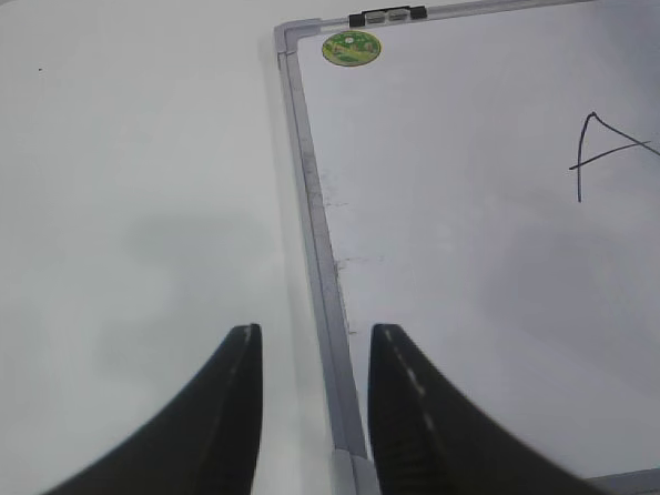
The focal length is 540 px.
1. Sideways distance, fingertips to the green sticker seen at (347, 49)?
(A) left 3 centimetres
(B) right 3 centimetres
B
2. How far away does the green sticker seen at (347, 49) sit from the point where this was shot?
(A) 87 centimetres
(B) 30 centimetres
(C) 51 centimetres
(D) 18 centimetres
C
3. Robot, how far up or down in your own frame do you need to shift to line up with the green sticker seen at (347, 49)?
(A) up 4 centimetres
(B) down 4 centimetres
A
